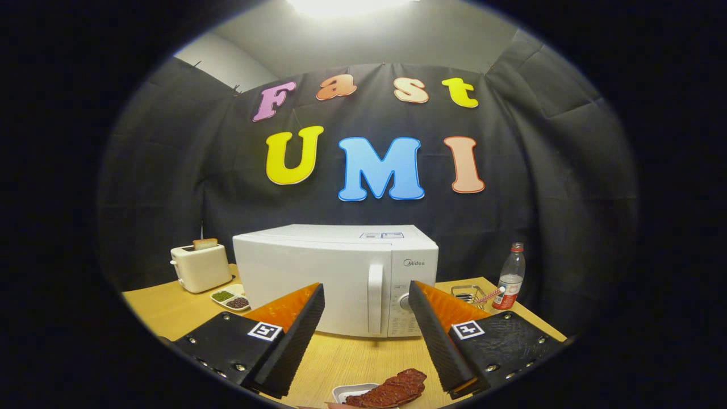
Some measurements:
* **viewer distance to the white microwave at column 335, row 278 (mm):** 272
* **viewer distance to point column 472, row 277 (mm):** 663
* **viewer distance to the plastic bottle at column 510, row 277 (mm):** 288
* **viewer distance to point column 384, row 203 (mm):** 718
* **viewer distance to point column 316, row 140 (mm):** 765
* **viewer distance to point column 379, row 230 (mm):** 424
